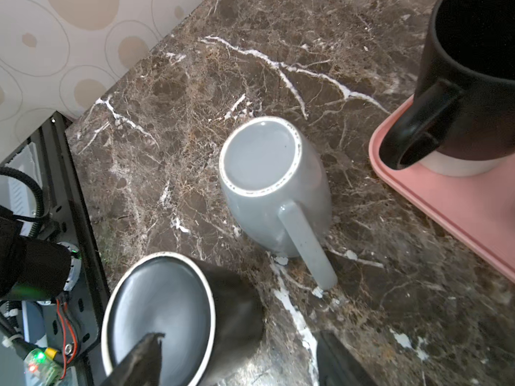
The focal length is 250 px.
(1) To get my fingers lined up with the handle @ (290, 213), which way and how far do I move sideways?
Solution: 32 millimetres right
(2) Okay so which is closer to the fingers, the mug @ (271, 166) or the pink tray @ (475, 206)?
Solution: The mug
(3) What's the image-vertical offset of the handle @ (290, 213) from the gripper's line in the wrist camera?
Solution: 18 millimetres up
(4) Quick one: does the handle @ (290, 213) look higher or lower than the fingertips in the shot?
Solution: Higher
